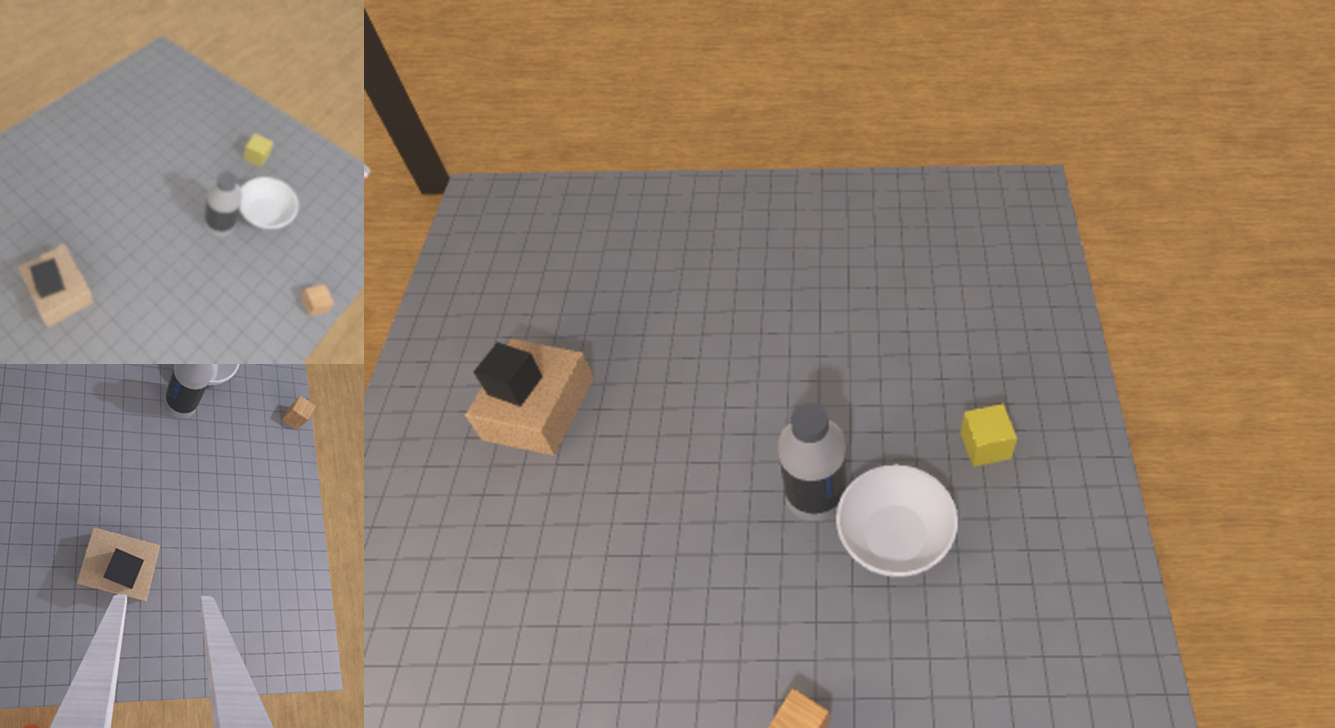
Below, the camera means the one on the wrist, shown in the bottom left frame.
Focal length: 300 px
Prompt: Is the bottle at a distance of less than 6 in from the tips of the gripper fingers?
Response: no

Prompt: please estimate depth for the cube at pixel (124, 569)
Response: about 13.9 in

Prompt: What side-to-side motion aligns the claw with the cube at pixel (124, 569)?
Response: left by 1.8 in

